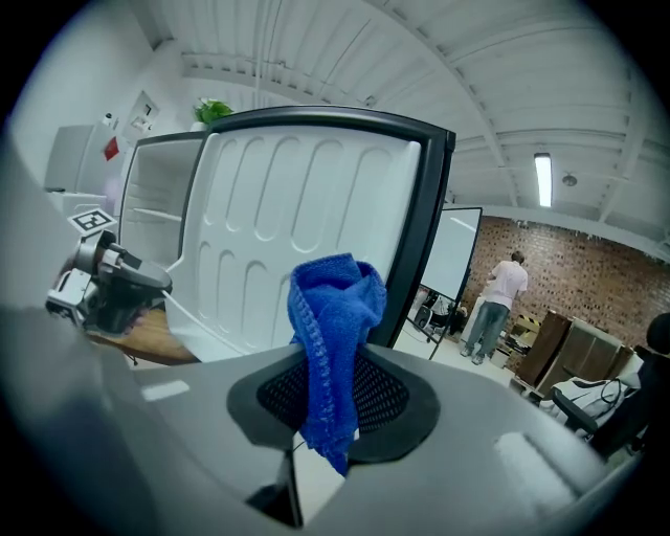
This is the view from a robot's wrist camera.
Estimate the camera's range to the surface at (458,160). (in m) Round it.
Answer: 1.94
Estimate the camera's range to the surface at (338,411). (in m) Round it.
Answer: 0.08
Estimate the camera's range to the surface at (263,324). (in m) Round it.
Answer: 0.22
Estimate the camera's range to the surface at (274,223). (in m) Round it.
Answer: 0.20
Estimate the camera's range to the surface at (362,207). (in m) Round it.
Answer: 0.17
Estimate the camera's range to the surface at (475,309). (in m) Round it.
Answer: 2.27
